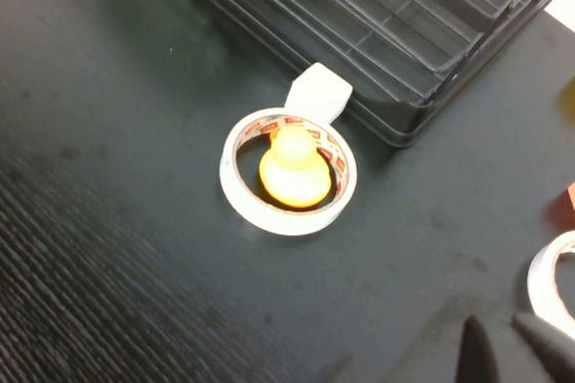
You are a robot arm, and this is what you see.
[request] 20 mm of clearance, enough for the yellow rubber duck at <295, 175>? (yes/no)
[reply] no
